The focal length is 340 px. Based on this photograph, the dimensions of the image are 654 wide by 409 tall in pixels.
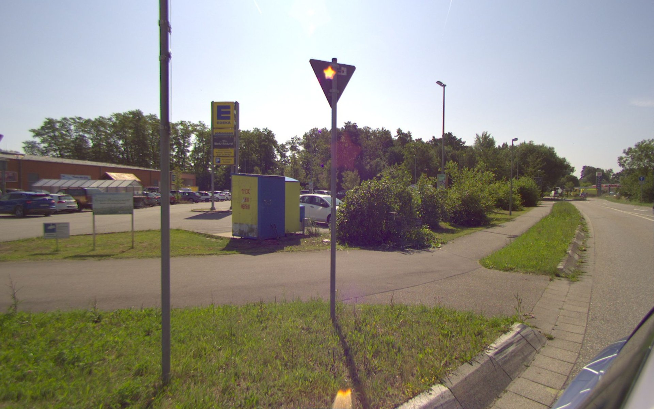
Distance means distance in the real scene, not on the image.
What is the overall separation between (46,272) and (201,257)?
303 centimetres

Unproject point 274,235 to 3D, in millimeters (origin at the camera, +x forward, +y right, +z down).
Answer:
(11307, -1606, 1126)

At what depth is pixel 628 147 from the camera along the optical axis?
55.7 m

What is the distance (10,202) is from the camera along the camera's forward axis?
21.9 meters

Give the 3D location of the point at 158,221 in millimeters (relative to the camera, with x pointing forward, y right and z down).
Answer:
(17412, -8440, 1023)

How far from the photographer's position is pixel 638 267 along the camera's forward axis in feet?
23.6

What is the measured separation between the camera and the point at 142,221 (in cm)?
1731

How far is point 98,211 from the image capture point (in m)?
9.42

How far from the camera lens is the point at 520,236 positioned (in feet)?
41.5

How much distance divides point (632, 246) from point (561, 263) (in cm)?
492

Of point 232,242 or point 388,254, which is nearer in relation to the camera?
point 388,254

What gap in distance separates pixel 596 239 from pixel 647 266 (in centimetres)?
472

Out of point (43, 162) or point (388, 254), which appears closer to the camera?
point (388, 254)

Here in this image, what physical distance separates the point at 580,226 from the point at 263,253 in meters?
13.5

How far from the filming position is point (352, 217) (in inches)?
469

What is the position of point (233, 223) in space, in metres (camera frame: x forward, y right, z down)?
(11.64, -3.09, 0.77)

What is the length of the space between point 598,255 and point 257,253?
8787 mm

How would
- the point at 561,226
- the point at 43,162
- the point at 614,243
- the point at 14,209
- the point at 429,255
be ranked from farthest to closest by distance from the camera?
the point at 43,162 > the point at 14,209 > the point at 561,226 > the point at 614,243 > the point at 429,255

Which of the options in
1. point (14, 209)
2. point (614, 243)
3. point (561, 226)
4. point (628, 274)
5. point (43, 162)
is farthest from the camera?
point (43, 162)

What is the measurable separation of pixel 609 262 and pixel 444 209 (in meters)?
9.87

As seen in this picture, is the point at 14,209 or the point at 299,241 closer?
the point at 299,241

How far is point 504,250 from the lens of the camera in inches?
375

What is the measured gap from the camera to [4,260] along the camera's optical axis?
774cm
